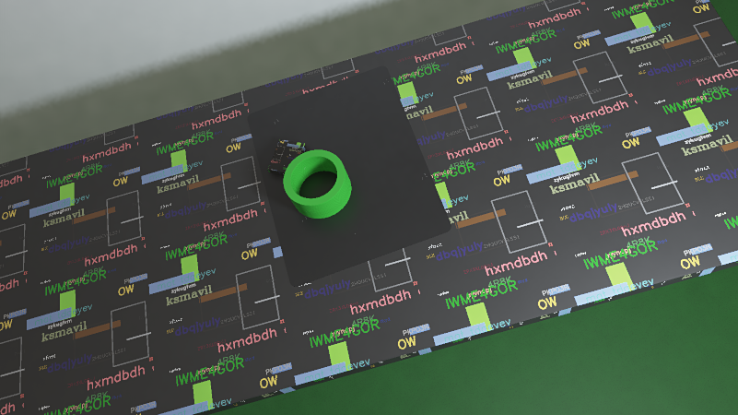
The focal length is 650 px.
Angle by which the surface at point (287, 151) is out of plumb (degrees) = 90
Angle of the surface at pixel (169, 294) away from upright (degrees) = 90
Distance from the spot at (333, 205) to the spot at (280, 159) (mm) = 143
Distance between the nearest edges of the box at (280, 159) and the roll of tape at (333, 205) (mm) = 6
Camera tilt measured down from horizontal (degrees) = 62
